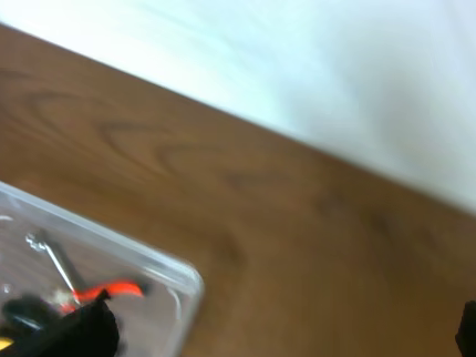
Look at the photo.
left or right to line up w/ the container at 159,266?
A) right
B) left
-> B) left
Is the container at 159,266 still farther away than 430 mm along the line the tool tip is pointing?
A) No
B) Yes
-> A) No
